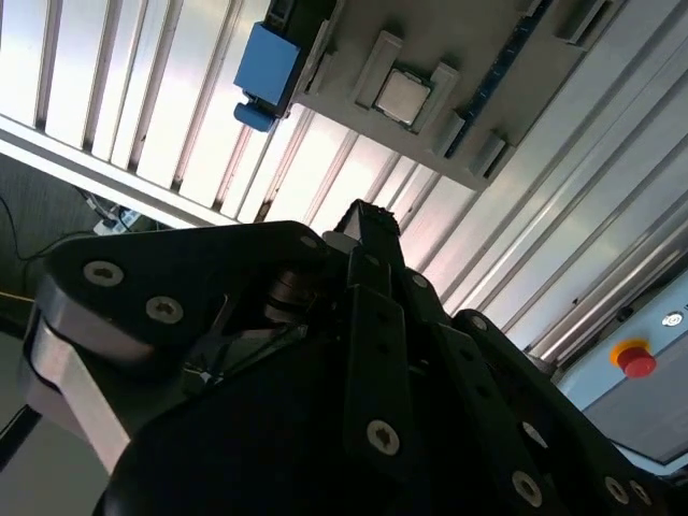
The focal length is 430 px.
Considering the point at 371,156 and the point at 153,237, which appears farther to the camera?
the point at 371,156

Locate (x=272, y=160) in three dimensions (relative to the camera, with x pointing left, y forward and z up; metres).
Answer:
(0.060, 0.367, 0.082)

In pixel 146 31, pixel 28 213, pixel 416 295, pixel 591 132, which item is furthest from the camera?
pixel 28 213

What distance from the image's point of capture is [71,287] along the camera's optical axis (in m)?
0.068

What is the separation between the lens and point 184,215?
400 millimetres

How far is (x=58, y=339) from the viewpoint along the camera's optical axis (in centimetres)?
7.0

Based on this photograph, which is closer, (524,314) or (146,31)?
(146,31)

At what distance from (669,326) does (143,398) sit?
46.6 cm

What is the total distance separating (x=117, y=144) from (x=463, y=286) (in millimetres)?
346

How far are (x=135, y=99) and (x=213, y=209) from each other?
0.361 feet

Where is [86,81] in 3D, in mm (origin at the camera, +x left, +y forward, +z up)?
(206, 339, 141)

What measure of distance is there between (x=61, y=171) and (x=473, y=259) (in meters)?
0.387

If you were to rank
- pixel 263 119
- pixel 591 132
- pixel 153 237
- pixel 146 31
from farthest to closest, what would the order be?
pixel 591 132, pixel 146 31, pixel 263 119, pixel 153 237

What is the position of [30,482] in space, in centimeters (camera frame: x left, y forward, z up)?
(83.7, 113.4, -60.8)

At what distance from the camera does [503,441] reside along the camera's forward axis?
0.074 meters

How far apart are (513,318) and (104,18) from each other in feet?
1.483

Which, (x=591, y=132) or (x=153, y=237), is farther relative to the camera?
(x=591, y=132)

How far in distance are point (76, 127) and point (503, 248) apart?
394 millimetres

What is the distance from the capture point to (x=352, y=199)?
1.253 ft

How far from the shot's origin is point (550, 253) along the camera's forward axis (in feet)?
1.317

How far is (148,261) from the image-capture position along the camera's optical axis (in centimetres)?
8.2

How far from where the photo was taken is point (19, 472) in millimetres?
1139

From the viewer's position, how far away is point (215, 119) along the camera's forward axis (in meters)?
0.351
